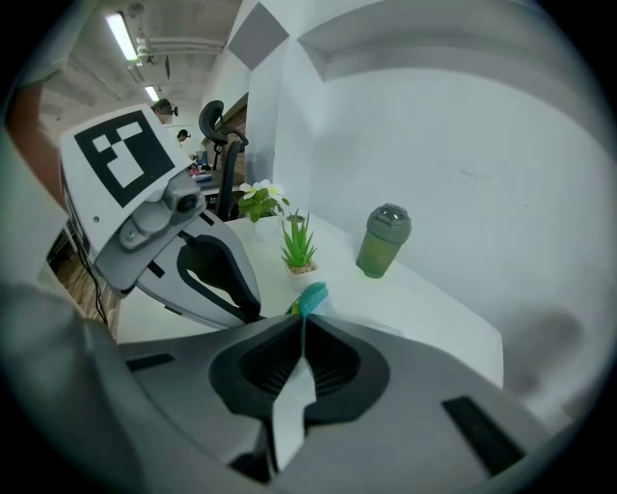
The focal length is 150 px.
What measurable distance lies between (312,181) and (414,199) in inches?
17.29

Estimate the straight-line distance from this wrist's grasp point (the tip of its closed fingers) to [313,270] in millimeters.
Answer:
130

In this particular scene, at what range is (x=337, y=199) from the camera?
574 millimetres

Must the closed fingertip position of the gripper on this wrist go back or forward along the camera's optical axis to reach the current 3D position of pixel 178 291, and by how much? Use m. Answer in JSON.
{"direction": "back", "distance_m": 0.025}

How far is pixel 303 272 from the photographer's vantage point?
230 mm

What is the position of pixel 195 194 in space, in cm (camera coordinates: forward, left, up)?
(8.8, 8.3, 3.6)

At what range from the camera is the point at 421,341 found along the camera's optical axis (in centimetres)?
18.3

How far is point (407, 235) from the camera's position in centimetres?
24.2

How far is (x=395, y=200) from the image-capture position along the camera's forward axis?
0.404 m

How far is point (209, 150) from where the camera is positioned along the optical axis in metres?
2.720

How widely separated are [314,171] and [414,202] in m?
0.434

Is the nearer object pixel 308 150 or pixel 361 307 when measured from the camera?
pixel 361 307

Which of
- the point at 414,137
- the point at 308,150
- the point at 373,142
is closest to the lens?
the point at 414,137

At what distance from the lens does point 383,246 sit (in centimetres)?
25.9

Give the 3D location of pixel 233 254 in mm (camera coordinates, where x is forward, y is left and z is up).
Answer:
(132, 72, -10)

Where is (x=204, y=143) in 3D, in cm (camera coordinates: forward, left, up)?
(319.9, 299.6, 291.2)

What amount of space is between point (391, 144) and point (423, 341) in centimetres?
50.1

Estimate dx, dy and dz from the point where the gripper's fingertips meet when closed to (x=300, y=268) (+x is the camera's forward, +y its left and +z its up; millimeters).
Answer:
(129, 6, 12)

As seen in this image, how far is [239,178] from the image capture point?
4.054 ft

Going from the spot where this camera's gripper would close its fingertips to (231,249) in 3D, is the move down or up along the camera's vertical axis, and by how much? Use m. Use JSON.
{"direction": "up", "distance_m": 0.047}

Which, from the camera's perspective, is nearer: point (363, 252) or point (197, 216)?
point (197, 216)

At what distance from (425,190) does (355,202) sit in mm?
243

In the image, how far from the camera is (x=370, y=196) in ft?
1.524

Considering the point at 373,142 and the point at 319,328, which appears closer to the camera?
the point at 319,328

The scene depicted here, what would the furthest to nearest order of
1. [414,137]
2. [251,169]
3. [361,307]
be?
1. [251,169]
2. [414,137]
3. [361,307]

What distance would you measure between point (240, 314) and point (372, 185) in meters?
0.503

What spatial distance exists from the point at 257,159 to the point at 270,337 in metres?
0.749
